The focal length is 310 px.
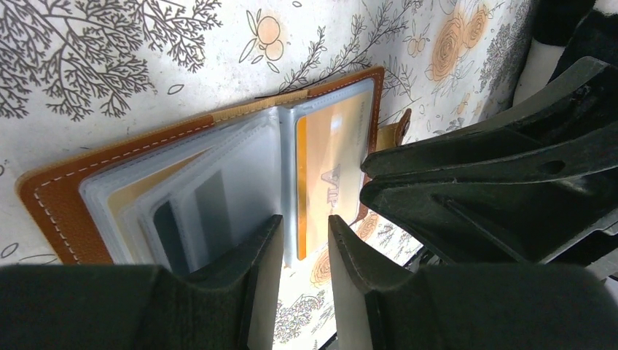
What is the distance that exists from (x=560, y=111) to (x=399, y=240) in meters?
0.19

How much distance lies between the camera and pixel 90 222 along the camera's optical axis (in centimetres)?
9.3

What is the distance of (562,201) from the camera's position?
0.428ft

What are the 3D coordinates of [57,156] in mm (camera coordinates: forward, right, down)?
(87, -71, -6)

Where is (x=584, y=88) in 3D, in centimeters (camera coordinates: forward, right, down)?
(13.8, 12.2, -4.0)

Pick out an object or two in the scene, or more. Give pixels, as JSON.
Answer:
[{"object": "clear sleeves", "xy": [240, 168]}]

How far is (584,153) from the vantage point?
116 mm

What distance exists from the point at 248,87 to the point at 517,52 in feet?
1.07

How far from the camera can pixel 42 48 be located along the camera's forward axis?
76 millimetres

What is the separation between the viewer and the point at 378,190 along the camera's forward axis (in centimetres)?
15.3

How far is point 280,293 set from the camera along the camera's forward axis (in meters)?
0.20

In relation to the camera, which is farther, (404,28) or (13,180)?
(404,28)

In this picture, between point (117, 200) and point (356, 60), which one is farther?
point (356, 60)

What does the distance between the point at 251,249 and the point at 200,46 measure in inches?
2.66

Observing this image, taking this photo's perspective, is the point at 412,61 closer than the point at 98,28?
No

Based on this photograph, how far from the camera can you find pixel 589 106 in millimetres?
140

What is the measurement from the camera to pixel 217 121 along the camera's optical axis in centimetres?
11.5
